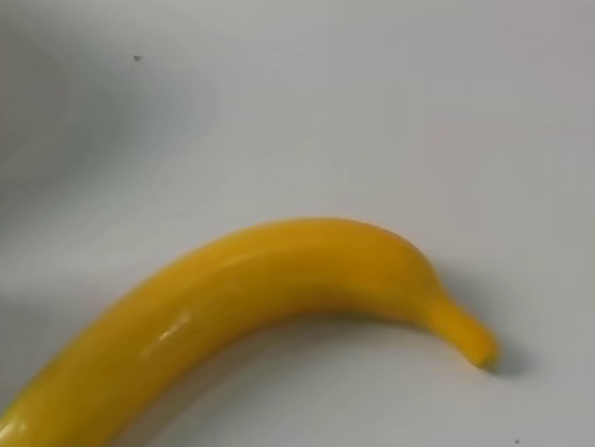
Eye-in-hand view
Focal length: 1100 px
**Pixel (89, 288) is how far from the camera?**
0.461 m

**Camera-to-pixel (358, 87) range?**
0.529 m

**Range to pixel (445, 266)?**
0.463 m

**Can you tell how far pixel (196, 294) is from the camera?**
0.417 m

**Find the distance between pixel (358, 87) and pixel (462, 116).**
0.052 m

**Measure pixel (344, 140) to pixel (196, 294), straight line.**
0.127 m

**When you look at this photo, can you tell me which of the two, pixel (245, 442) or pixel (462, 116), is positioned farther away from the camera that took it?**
pixel (462, 116)

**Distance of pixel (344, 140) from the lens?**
0.508 m

